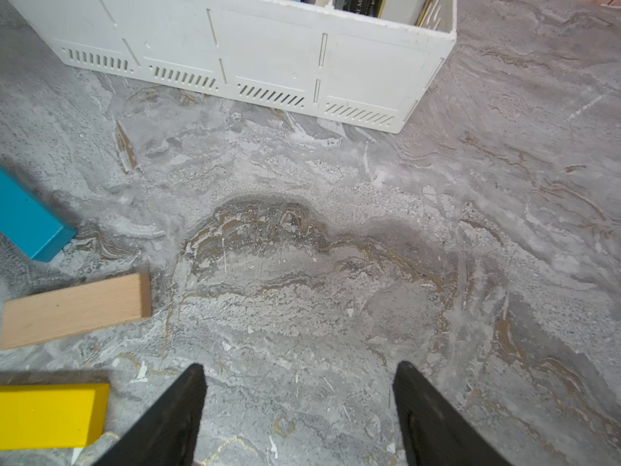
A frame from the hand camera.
The distance between the lens and the surface at x=95, y=416 is 16.6 cm.
The distance between the lens and the surface at x=336, y=405 is 18.7 cm.
In this photo, of the surface at x=184, y=106 and the surface at x=127, y=220, the one closer to the camera is the surface at x=127, y=220.
Looking through the camera, the surface at x=449, y=434 is about 6.5 cm away.
The camera is separated from the surface at x=316, y=100 by 23.3 cm.
The z-distance from the camera to the surface at x=71, y=394 is 16.4 cm.
distance from the surface at x=449, y=434 to the surface at x=127, y=220 is roughly 24.2 cm
